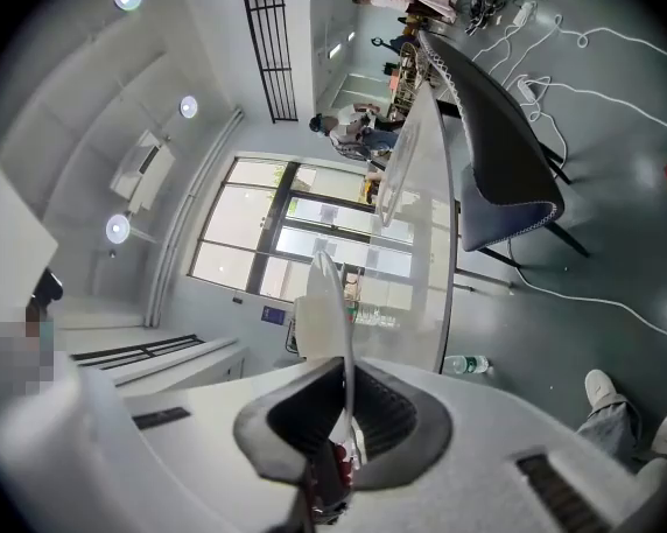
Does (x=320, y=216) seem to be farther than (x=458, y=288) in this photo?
Yes

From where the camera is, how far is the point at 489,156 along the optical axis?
20.5 centimetres

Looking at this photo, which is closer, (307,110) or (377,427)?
(377,427)

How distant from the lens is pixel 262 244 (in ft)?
13.422

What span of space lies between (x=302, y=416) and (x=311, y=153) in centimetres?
520.5

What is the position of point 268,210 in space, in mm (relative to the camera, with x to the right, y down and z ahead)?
(-1619, -1396, 4221)

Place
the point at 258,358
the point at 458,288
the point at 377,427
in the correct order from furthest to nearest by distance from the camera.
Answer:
the point at 258,358
the point at 458,288
the point at 377,427

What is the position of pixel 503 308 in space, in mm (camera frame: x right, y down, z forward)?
(918, 223, 704)

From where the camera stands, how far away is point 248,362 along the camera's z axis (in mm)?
3474

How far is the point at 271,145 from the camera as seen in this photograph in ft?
13.995

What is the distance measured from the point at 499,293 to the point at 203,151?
20.963 feet

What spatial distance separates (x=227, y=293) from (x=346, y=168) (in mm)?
4260

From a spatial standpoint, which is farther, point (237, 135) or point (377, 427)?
point (237, 135)

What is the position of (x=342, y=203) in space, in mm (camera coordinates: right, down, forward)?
(205, -1556, 4233)

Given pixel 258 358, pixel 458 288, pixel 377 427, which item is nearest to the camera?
pixel 377 427

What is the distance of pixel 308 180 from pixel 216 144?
2.812m

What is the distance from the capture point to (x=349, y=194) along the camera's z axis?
428.0 centimetres

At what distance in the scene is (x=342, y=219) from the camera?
4.199 m

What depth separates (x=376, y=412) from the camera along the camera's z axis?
7.2cm

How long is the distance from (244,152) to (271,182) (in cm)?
129.2

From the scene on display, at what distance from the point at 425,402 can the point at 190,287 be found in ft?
17.186

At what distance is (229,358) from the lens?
9.233 feet

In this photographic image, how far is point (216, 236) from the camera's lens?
4.123 metres
